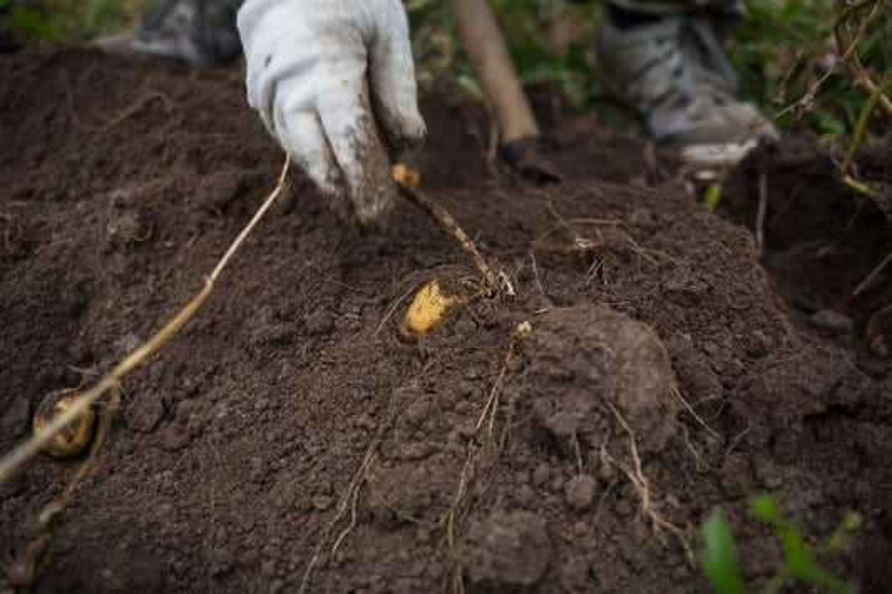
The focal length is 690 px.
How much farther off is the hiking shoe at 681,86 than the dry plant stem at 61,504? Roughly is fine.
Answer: 360 millimeters
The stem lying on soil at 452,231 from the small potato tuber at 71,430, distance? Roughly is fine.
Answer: 255 millimeters
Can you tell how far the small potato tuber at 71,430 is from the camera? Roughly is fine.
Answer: 407 millimeters
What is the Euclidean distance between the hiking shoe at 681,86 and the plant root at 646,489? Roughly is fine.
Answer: 503 millimeters
